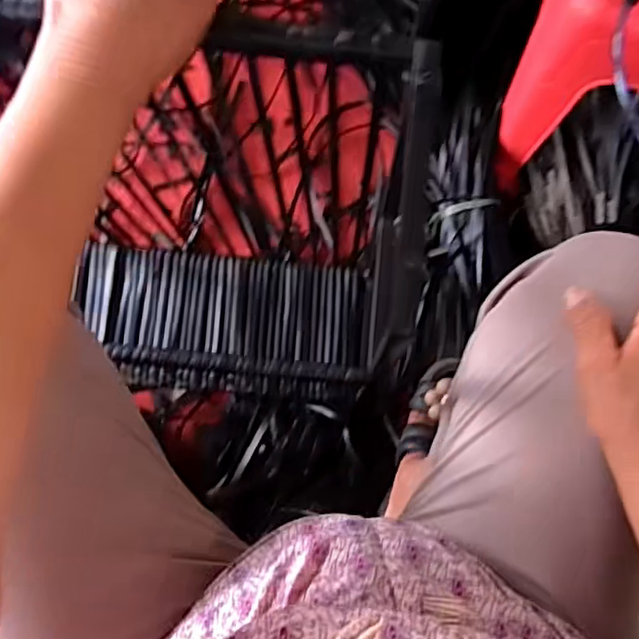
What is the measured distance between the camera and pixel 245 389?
833mm

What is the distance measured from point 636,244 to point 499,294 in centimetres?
11.2

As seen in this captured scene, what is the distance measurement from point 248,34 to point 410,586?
1.161ft

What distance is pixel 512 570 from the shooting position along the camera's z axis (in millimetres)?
394

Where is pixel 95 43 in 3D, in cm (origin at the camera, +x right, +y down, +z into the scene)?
(-9.8, -12.2, 30.0)

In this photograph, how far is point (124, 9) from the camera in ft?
1.013

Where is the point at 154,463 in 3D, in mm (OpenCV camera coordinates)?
(-119, 109, 461)

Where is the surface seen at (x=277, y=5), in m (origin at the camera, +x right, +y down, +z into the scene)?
(-0.054, -0.464, 0.970)

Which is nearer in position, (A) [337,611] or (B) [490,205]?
(A) [337,611]

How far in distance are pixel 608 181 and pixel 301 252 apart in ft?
1.466

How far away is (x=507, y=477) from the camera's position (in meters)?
0.407

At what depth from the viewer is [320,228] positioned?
2.836 feet

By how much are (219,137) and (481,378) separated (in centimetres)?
61.0

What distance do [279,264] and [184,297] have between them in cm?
13.5

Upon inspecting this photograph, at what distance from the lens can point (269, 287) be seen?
85.2 centimetres

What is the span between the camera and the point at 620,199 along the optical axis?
33.32 inches

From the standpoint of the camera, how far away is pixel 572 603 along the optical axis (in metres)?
0.382

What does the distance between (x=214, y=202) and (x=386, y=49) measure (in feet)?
1.734

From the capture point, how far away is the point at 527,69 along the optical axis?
748 mm
